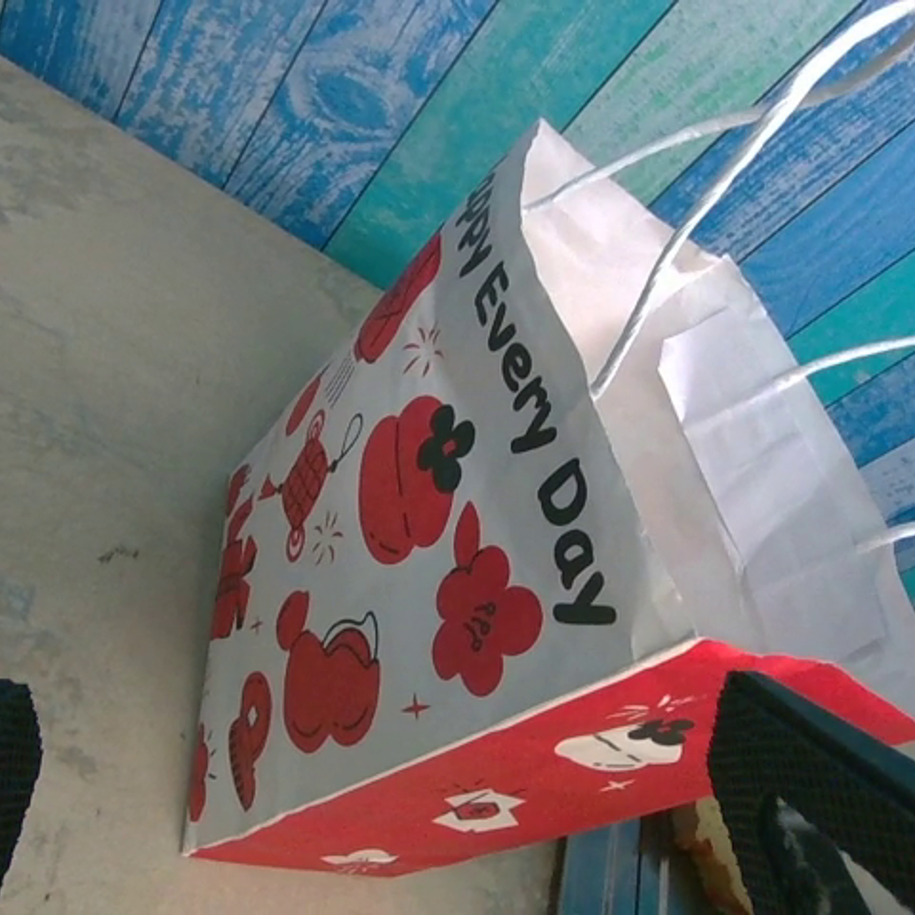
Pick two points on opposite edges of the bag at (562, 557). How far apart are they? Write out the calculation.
Actual span ≈ 25.8 cm
Edge pixels: (556, 132), (567, 832)
Span in pixels = √((567 - 556)² + (832 - 132)²) = 700 px
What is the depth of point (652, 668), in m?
0.16
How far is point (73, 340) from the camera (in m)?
0.43
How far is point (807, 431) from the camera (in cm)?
28.2
